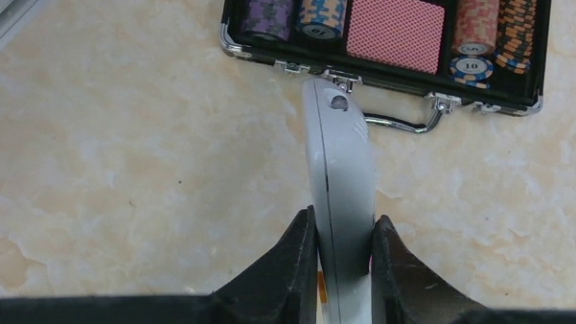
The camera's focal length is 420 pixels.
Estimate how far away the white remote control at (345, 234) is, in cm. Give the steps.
True size: about 1.6 cm
Endpoints: (318, 237), (371, 232)
Size in pixels = sqrt((371 - 318)^2 + (237 - 232)^2) = 53 px
Depth = focal length * true size / size in pixels = 420 * 1.6 / 53 = 12.7 cm
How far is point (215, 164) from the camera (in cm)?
35.0
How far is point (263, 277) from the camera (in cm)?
8.8
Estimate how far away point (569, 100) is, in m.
0.448
